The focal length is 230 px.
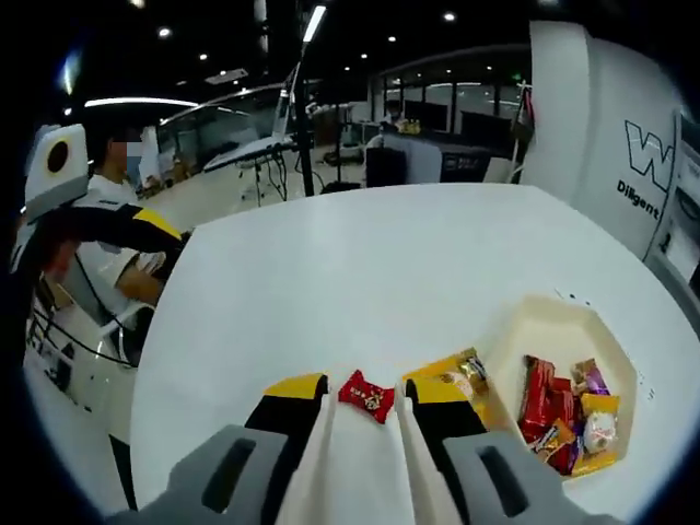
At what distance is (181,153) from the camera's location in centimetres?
327.3

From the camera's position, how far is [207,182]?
344.7cm

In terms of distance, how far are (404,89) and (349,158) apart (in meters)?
2.26

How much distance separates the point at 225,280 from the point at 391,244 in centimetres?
25.1

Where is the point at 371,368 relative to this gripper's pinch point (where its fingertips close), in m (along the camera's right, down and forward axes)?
(-0.004, 0.028, 0.064)

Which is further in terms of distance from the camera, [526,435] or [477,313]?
[477,313]

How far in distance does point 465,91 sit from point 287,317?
438.2cm

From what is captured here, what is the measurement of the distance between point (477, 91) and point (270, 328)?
4245 mm

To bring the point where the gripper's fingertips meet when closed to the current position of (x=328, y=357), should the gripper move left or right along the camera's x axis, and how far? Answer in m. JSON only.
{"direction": "left", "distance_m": 0.043}

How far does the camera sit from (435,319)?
0.764ft

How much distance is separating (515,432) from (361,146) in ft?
15.56

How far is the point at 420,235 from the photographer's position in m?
0.37

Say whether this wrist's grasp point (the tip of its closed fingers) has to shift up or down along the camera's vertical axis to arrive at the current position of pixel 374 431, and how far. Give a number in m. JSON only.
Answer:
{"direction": "down", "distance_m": 0.064}

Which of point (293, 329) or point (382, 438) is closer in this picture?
point (382, 438)

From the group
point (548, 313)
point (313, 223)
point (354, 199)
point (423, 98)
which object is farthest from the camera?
point (423, 98)

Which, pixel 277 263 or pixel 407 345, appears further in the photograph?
pixel 277 263

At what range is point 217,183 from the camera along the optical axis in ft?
10.95

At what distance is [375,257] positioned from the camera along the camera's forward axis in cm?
32.4

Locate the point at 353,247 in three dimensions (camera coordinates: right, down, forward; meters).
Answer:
(-0.014, -0.038, 0.344)

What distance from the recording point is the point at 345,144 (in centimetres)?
412.2

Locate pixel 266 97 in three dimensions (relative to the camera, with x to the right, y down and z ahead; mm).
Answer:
(-1925, -3485, 3298)

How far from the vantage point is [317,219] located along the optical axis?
1.389 feet

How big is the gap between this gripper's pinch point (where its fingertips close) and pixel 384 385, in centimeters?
6.4

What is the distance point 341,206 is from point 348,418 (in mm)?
408

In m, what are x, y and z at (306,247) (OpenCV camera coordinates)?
(-0.087, -0.039, 0.346)

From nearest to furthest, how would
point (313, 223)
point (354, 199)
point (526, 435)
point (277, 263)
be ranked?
point (526, 435), point (277, 263), point (313, 223), point (354, 199)

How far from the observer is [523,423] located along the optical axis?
119 millimetres
